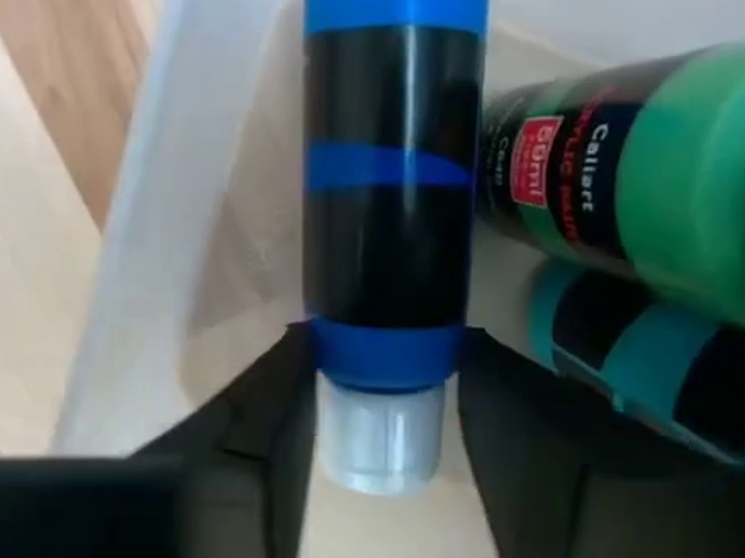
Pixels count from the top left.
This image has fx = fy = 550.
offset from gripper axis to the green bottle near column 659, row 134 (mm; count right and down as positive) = (+28, -46)
